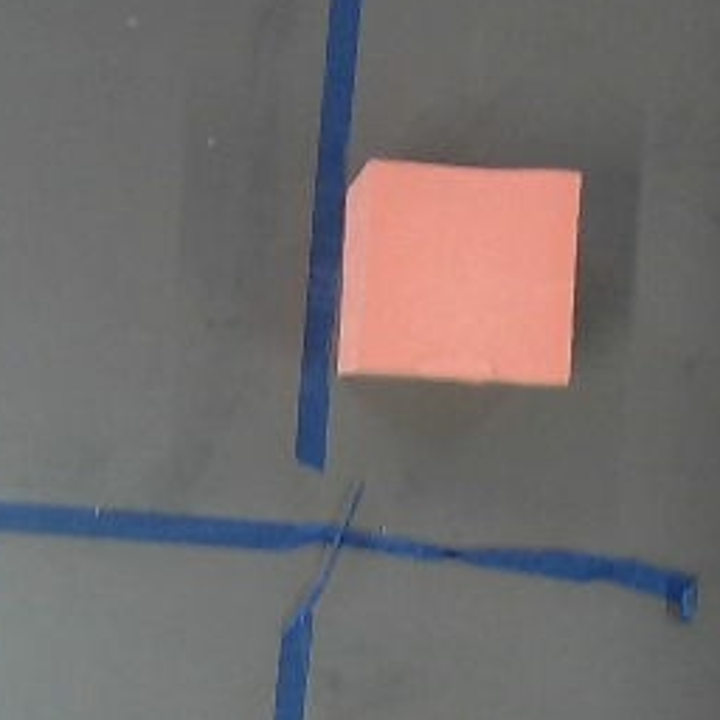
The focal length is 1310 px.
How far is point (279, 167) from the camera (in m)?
0.425
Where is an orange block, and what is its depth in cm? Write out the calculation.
Location: (459, 254)
Opposite edges: (454, 381), (465, 167)
Size in the image = √((465 − 454)² + (381 − 167)²) = 214 px
Physical size ≈ 6.0 cm
Distance = focal length × physical size / size in the image = 1310 × 6.0 / 214 = 36.7 cm
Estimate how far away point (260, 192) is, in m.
0.425
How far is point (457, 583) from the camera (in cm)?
44.3
